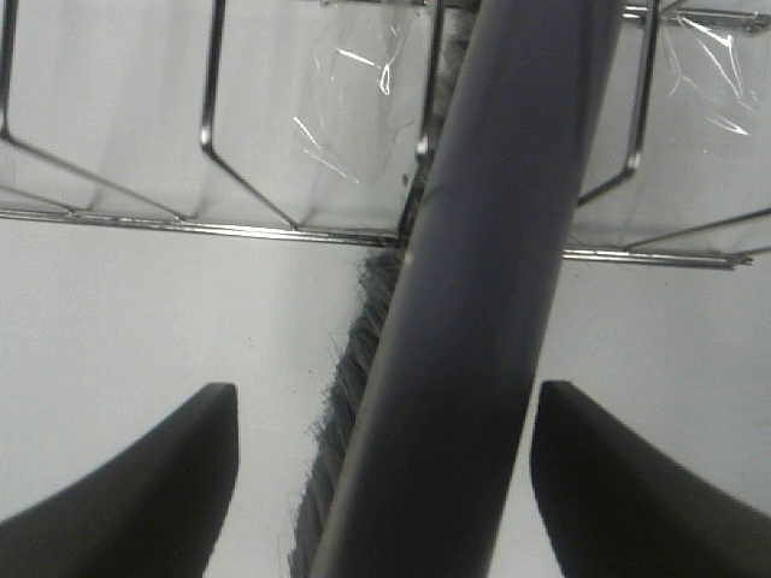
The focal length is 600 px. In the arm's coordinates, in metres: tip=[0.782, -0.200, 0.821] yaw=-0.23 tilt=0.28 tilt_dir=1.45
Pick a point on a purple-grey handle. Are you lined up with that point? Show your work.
Purple-grey handle: pixel (482, 301)
Going straight down, the gripper lands at: (386, 424)
Error right in the picture: about 0.017 m
Error up in the picture: about 0.027 m
Picture right, in the arm's axes = (cos(yaw), sin(yaw)) = (cos(-0.23), sin(-0.23)) = (0.974, -0.228)
Picture up, in the arm's axes = (-sin(yaw), cos(yaw)) = (0.228, 0.974)
Move = error right * picture right + error up * picture up = 0.017 * (0.974, -0.228) + 0.027 * (0.228, 0.974) = (0.023, 0.022) m
Target = tip + move = (0.782, -0.200) + (0.023, 0.022) = (0.805, -0.178) m
Distance to move = sqrt(0.023^2 + 0.022^2) = 0.032 m
Lined up (within 0.02 m)? 0.032 >= 0.02, so no
